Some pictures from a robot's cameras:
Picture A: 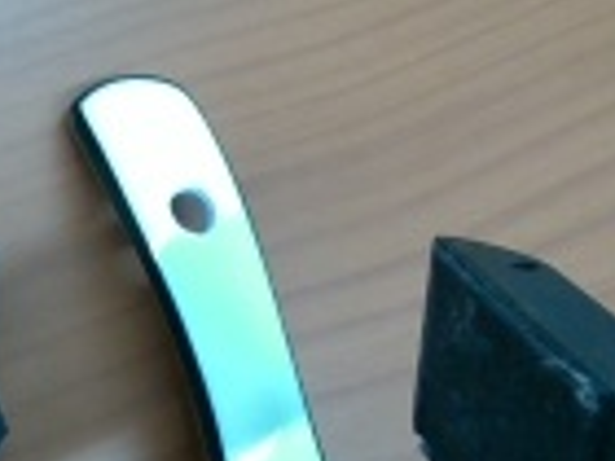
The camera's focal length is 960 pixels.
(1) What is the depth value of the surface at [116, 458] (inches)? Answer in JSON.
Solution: {"value_in": 4.6}
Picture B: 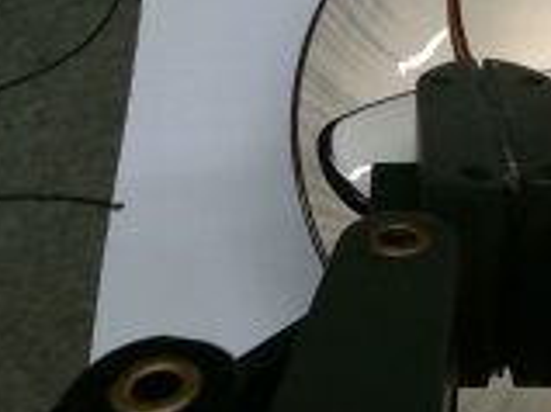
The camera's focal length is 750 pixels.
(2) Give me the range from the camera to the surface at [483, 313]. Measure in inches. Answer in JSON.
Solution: {"value_in": 3.3}
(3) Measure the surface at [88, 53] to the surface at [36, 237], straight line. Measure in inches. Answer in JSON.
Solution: {"value_in": 10.8}
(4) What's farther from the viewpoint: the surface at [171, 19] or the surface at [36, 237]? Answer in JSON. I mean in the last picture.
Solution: {"value": "surface at [36, 237]"}
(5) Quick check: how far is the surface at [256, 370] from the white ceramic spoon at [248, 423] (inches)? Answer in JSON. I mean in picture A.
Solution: {"value_in": 0.3}
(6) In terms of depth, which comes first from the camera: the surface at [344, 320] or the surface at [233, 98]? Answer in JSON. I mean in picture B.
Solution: {"value": "surface at [344, 320]"}
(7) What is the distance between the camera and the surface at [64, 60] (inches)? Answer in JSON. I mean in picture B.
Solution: {"value_in": 44.1}
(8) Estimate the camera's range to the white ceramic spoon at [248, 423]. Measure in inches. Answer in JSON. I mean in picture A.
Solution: {"value_in": 4.8}
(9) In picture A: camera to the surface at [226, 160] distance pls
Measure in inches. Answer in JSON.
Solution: {"value_in": 5.2}
